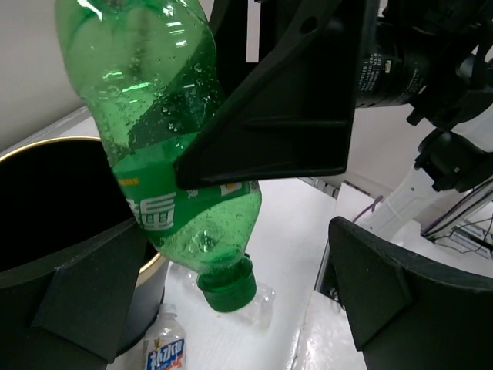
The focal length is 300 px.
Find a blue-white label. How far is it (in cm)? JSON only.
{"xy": [165, 356], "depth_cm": 44.0}
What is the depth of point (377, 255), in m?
0.09
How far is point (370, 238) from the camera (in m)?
0.11
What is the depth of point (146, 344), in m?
0.46
